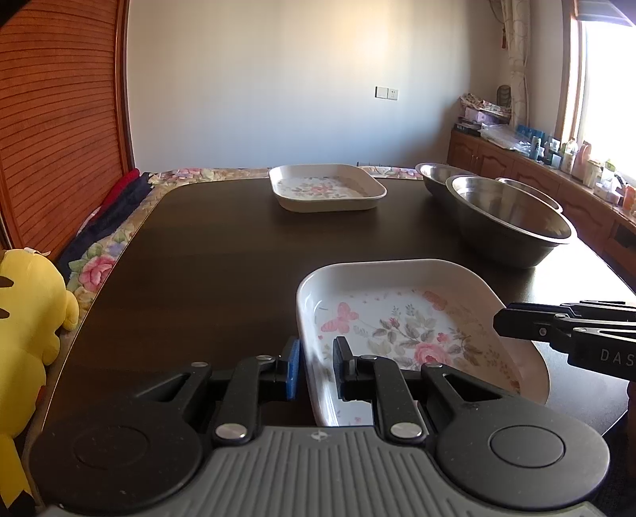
Comparing the surface at column 208, row 103 and the surface at column 222, row 165, the smaller distance from the camera belongs to the surface at column 208, row 103.
Comparing the surface at column 322, row 322 and the surface at column 498, row 76, the smaller distance from the camera belongs to the surface at column 322, row 322.
Comparing the surface at column 488, row 150 and the surface at column 367, row 392, the smaller distance from the camera belongs to the surface at column 367, row 392.
